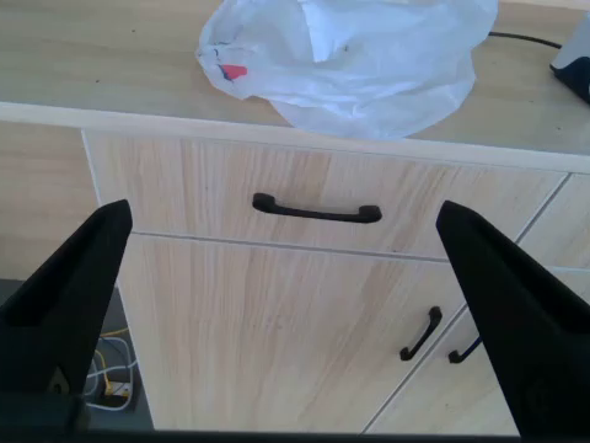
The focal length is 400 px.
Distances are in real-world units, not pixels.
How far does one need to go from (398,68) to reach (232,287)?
0.304 metres

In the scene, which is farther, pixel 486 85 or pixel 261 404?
pixel 261 404

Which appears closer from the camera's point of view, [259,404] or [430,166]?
[430,166]

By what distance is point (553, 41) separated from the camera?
2.036ft

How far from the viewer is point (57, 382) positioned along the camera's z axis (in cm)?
7.9

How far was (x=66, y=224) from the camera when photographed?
101.4cm

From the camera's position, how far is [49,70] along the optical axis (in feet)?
1.181

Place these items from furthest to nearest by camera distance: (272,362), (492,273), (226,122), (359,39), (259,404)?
(259,404)
(272,362)
(226,122)
(359,39)
(492,273)

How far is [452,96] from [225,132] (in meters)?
0.209

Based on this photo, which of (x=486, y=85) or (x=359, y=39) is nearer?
(x=359, y=39)

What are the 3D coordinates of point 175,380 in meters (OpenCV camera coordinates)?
(-0.200, 0.268, 0.659)

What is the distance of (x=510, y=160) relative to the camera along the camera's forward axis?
37.3 cm

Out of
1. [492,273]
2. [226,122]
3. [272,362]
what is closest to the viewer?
[492,273]

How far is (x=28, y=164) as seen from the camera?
881mm

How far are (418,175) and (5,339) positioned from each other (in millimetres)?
359

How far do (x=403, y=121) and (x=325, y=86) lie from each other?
0.256 feet

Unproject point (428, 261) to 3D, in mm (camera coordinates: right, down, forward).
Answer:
(148, 45, 465)

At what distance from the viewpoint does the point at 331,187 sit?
388mm

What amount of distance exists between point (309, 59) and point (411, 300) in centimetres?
35.3

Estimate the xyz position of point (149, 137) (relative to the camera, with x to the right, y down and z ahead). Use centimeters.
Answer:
(-12.5, -7.2, 34.1)

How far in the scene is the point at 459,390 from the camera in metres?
0.691

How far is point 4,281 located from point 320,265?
115.9 centimetres

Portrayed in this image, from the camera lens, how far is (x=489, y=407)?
29.18 inches
